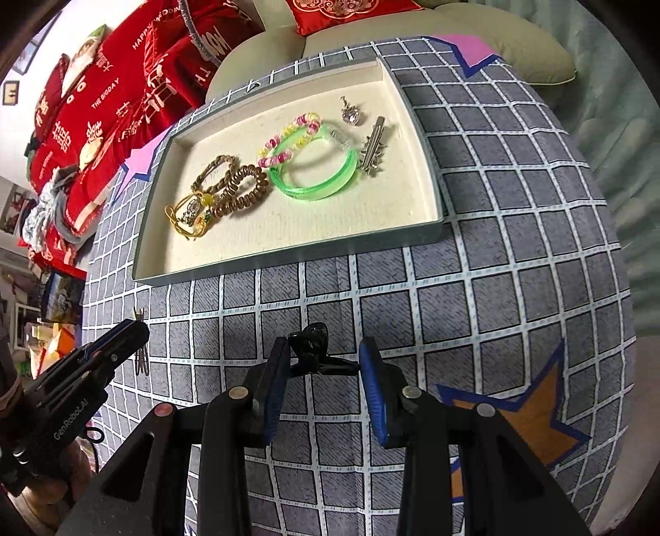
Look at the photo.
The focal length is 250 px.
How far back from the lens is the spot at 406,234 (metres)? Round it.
0.15

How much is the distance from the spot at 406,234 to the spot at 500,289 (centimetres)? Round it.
8

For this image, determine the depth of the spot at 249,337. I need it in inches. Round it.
8

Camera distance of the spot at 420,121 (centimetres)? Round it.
19

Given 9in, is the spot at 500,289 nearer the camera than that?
yes

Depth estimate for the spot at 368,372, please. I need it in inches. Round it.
3

